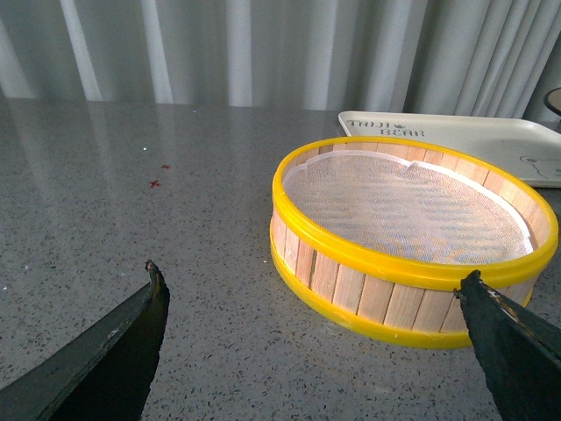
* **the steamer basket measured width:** 176 millimeters.
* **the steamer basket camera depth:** 214 millimeters.
